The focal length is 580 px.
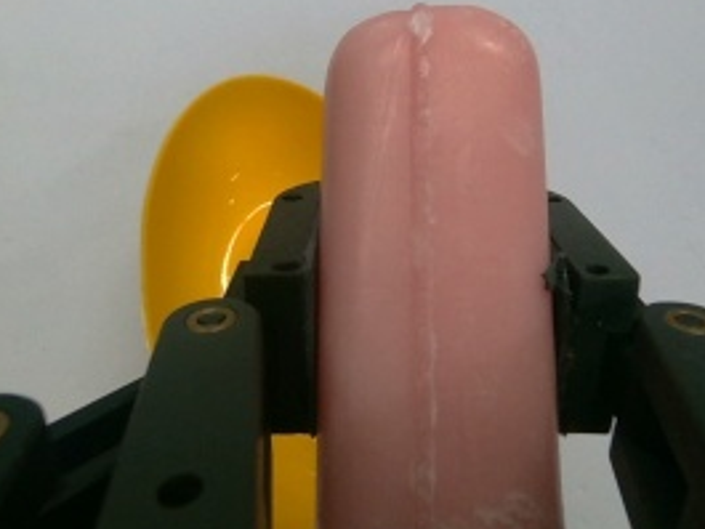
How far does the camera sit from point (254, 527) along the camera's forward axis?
0.049 meters

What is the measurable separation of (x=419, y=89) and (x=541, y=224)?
27 millimetres

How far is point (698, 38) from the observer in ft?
0.761

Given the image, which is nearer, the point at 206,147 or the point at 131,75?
the point at 206,147

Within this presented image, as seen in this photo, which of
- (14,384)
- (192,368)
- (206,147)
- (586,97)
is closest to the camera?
(192,368)

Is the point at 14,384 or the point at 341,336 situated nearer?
the point at 341,336

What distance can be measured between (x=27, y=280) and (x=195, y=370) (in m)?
0.164

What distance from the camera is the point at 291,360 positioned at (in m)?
0.084

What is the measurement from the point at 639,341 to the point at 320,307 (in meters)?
0.044

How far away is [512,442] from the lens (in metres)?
0.074

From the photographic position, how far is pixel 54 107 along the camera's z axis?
0.223 meters

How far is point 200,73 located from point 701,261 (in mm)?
202

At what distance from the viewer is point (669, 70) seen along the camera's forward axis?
0.747ft

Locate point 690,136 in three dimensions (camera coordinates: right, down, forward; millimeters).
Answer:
(133, -50, 218)

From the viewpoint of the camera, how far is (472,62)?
83 mm

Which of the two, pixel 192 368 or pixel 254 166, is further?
pixel 254 166

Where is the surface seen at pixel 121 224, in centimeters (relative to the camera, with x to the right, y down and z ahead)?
(-8.2, -1.4, 20.8)

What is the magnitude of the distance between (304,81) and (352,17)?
37mm

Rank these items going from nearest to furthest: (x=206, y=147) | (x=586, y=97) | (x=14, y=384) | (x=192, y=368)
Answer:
(x=192, y=368) → (x=206, y=147) → (x=14, y=384) → (x=586, y=97)

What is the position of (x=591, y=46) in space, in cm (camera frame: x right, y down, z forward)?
(10.0, -9.1, 23.2)

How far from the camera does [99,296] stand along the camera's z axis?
20.0cm

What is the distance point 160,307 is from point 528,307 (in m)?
0.100

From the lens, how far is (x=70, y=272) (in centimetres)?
20.3
